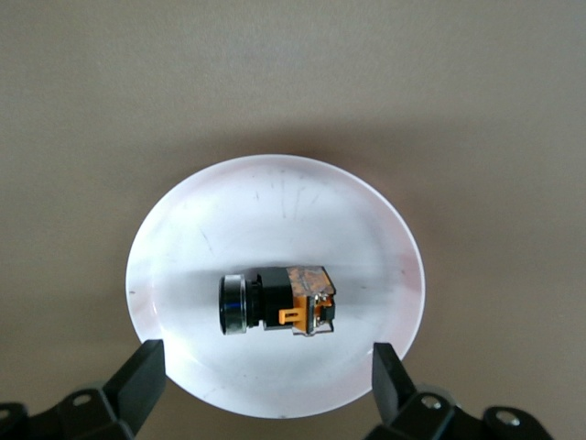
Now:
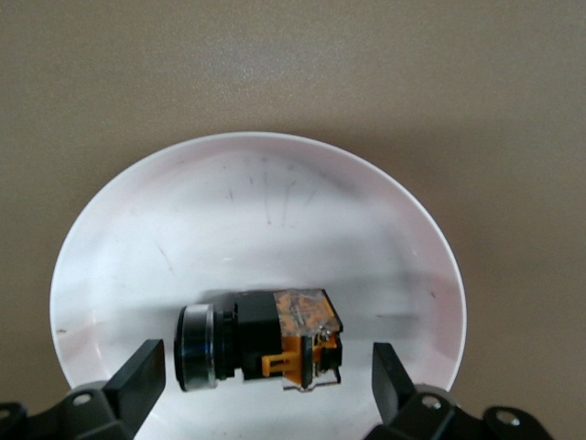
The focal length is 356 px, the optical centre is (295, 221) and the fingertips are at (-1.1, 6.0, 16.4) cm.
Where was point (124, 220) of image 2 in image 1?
[178, 213]
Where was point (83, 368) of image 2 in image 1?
[145, 319]
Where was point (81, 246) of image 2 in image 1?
[149, 232]
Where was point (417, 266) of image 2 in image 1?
[390, 250]
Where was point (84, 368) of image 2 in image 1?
[146, 320]
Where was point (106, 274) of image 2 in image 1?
[163, 253]
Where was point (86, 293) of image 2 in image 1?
[148, 266]
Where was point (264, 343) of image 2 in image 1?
[281, 301]
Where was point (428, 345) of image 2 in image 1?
[398, 308]
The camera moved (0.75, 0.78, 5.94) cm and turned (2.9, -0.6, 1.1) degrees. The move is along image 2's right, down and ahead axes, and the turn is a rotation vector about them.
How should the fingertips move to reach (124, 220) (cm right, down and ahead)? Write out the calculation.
Match in image 1: (178, 213)
Lens distortion: small
Corrected for the turn = (178, 213) rotated by (-2.9, 0.6, -1.1) degrees = (182, 233)
Shift in x = 182 - 124 = 58 px
Pixels from centre = 182 - 295 = -113 px
Depth = (focal length · move right - pixels from centre · move ahead) / shift = (356 · 0.75 - (-113) · 5.94) / 58 = (267 - (-671.22)) / 58 = 938.22 / 58 = 16.2 cm
Right of the camera = (x - centre x) · depth / focal length = (124 - 295) · 16.2 / 356 = -7.8 cm
Down from the camera = (y - centre y) · depth / focal length = (220 - 221) · 16.2 / 356 = 0.0 cm
Offset = (right, down, depth) - fingertips = (-7.8, 0.0, 16.2) - (-1.1, 6.0, 16.4) = (-6.7, -6.0, -0.2) cm
Is that point where the fingertips would close? no
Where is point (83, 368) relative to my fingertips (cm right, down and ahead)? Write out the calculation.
Match in image 1: (145, 319)
Lens distortion: small
Corrected for the turn = (145, 319) rotated by (-2.9, 0.6, -1.1) degrees = (149, 341)
Shift in x = 149 - 83 = 66 px
Pixels from centre = 149 - 295 = -146 px
Depth = (focal length · move right - pixels from centre · move ahead) / shift = (356 · 0.75 - (-146) · 5.94) / 66 = (267 - (-867.24)) / 66 = 1134.24 / 66 = 17.2 cm
Right of the camera = (x - centre x) · depth / focal length = (83 - 295) · 17.2 / 356 = -10.2 cm
Down from the camera = (y - centre y) · depth / focal length = (368 - 221) · 17.2 / 356 = 7.1 cm
Offset = (right, down, depth) - fingertips = (-10.2, 7.1, 17.2) - (-1.1, 6.0, 16.4) = (-9.1, 1.1, 0.8) cm
Is that point where the fingertips would close? no
